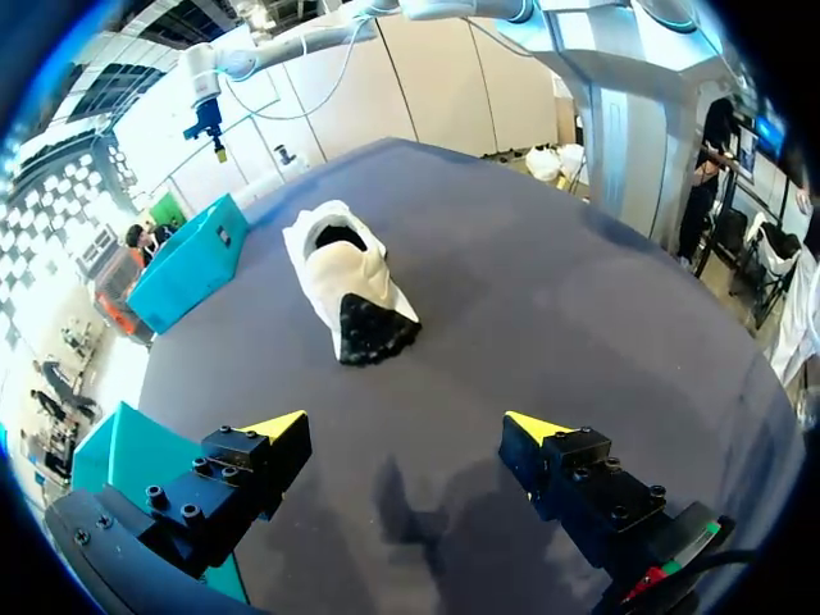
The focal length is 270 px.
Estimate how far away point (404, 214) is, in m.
0.455
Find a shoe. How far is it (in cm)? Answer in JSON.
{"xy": [337, 256], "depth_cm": 20.3}
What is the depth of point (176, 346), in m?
0.422
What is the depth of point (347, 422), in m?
0.232
